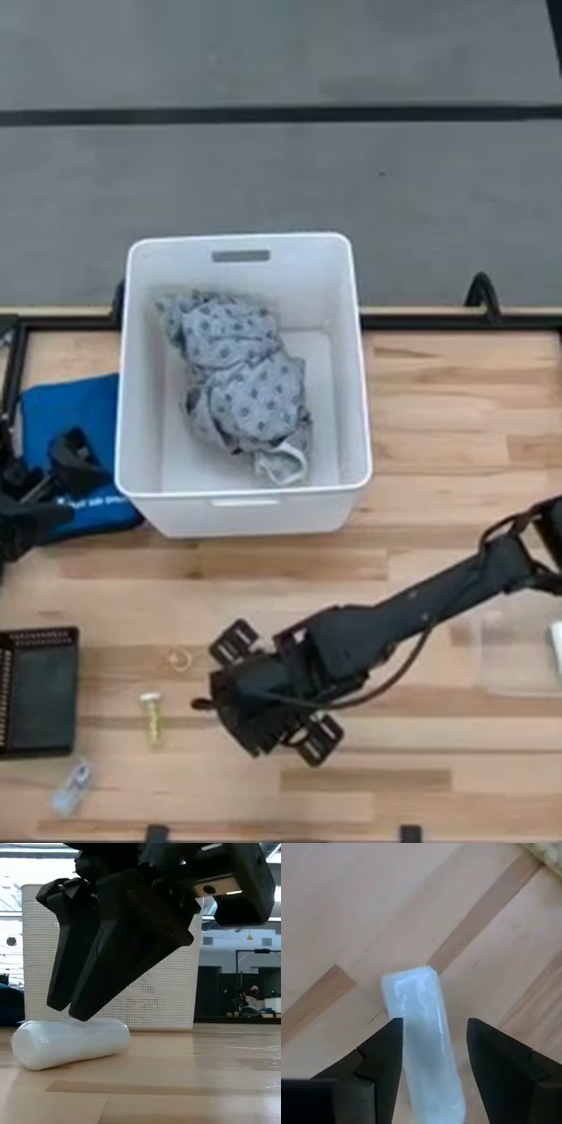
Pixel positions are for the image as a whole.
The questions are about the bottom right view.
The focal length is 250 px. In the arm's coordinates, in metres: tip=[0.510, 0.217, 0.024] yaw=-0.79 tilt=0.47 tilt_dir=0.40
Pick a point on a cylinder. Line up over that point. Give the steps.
Cylinder: at (423, 1047)
Spot straight below the gripper: (423, 1023)
Error right in the image ≈ 0.001 m
Error up in the image ≈ -0.012 m
Image right, in the arm's axes = (cos(yaw), sin(yaw)) = (cos(-0.79), sin(-0.79)) = (0.704, -0.710)
Image up, in the arm's axes = (-sin(yaw), cos(yaw)) = (0.710, 0.704)
Move = error right × image right + error up × image up = 0.001 × (0.704, -0.710) + (-0.012) × (0.710, 0.704) = (-0.008, -0.009) m
Goal = tip + move = (0.510, 0.217) + (-0.008, -0.009) = (0.502, 0.208) m
Length of the move = √((-0.008)² + (-0.009)²) = 0.012 m
Lined up to begin with (within 0.02 m)? 0.012 < 0.02, so yes
